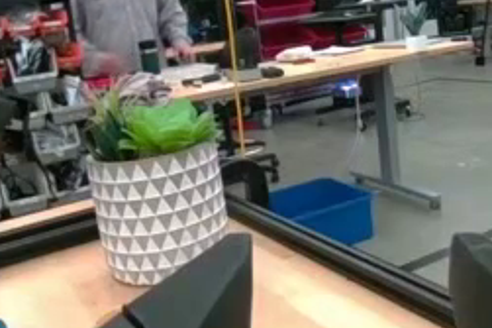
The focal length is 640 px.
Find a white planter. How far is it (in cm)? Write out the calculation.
Location: (159, 193)
Edges: (98, 225), (224, 207)
Size in pixels = √((224 - 98)² + (225 - 207)²) = 127 px
Real size ≈ 12.2 cm
Depth = focal length · real size / size in pixels = 640 · 12.2 / 127 = 61.5 cm
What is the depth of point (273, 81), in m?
2.413
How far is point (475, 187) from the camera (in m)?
3.189
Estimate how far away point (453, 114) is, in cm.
477.7
